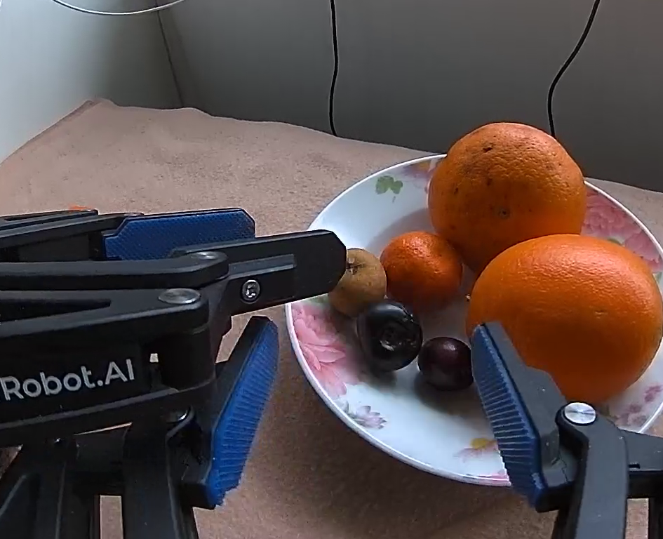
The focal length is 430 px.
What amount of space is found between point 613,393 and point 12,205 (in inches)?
17.21

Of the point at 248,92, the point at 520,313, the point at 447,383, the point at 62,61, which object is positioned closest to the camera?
the point at 520,313

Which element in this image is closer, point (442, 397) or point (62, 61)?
point (442, 397)

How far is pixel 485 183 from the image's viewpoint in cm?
16.9

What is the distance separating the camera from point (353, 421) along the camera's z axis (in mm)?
136

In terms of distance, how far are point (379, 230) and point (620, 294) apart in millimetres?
125

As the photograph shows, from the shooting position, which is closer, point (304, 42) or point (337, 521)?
point (337, 521)

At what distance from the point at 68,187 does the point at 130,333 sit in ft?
1.07

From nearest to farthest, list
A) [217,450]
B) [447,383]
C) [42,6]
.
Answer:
[217,450] → [447,383] → [42,6]

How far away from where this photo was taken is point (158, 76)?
51.9cm

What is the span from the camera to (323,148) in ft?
0.99

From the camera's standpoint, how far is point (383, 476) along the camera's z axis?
15.2cm

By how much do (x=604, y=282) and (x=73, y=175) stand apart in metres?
0.39

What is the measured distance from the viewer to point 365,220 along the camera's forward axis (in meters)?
0.21

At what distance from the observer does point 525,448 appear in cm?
7.1

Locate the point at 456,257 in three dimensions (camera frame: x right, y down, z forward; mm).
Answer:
(54, -5, 183)

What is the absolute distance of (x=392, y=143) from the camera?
45.0cm

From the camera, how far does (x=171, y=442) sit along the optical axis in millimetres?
73

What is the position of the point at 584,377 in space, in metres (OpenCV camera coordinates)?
(0.081, 0.038, 0.121)

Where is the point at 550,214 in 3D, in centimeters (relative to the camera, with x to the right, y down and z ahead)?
(9.0, -2.1, 16.0)

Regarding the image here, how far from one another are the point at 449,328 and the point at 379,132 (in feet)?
1.03

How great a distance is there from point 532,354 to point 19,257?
0.17 meters

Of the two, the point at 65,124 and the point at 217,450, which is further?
the point at 65,124
